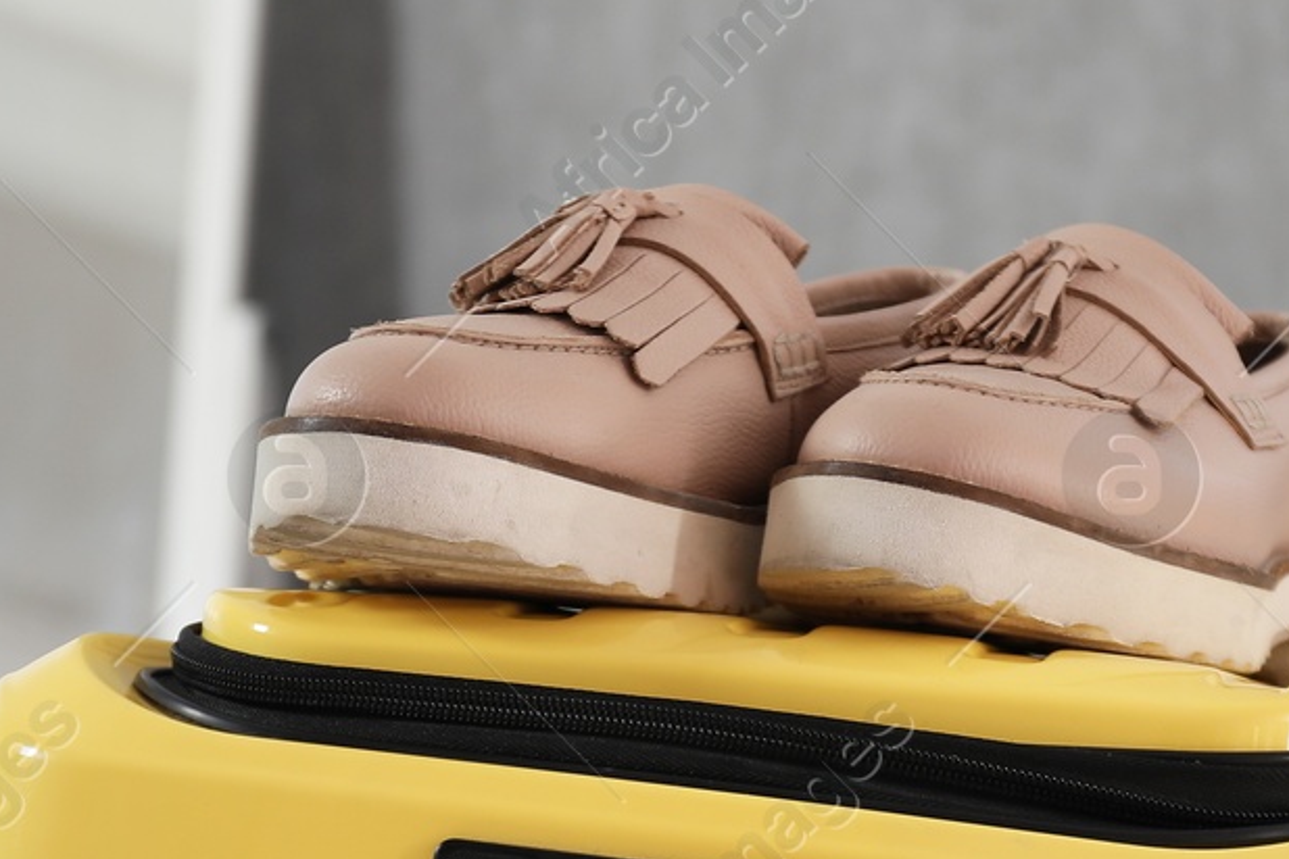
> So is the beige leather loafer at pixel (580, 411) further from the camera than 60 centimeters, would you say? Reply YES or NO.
YES
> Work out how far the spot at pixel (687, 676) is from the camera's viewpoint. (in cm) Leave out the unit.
94.1
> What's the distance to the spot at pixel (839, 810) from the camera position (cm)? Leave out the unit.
90.9
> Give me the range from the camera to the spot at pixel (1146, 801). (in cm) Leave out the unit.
90.8
